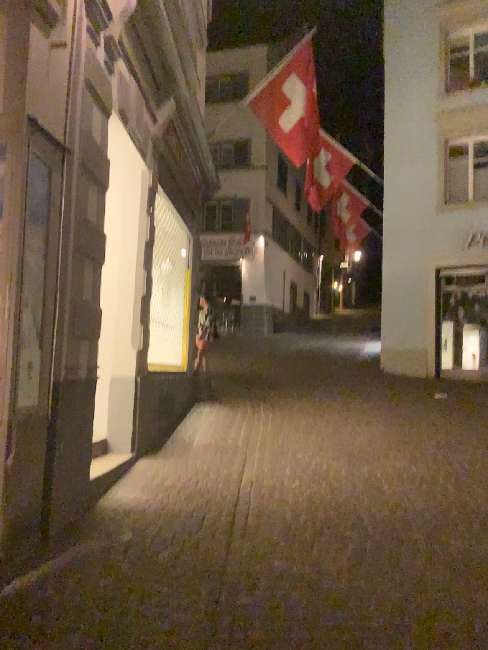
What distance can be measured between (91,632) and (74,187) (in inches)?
101

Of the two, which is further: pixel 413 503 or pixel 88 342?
pixel 413 503

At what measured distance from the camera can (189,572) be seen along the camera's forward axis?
350 centimetres

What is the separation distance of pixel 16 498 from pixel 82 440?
94 centimetres

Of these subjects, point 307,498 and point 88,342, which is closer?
point 88,342

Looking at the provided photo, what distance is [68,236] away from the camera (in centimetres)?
386

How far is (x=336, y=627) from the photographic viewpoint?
9.68 ft

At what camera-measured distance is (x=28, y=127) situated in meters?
3.38

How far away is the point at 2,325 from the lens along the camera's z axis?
331 centimetres

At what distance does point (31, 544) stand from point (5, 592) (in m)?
0.44

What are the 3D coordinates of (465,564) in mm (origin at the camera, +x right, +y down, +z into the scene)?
(1356, 1466, 3769)

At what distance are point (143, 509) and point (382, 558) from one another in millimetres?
1727

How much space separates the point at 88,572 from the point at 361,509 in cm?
222

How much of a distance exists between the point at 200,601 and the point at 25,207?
2.30m

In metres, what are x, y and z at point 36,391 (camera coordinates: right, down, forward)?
(-1.19, 0.38, 3.52)

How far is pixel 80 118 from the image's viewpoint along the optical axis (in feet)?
13.0

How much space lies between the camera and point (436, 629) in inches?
116

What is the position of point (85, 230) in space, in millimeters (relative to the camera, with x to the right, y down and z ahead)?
(-1053, -628, 4067)

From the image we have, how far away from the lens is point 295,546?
397cm

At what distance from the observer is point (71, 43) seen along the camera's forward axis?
3.78 metres
